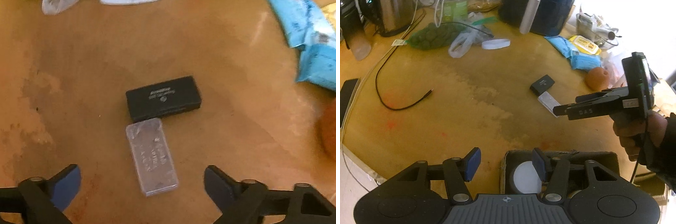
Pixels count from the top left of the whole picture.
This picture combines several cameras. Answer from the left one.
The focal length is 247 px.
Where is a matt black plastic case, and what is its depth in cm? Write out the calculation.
Position in the image: (163, 98)
Endpoints: (128, 108), (199, 90)
Apparent size = √((199 − 128)² + (108 − 90)²) = 73 px
Physical size ≈ 7.0 cm
Distance = focal length × physical size ÷ apparent size = 247 × 7.0 ÷ 73 = 23.7 cm
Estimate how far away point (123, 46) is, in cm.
29.1
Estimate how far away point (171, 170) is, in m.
0.207
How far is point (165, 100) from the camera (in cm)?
23.1
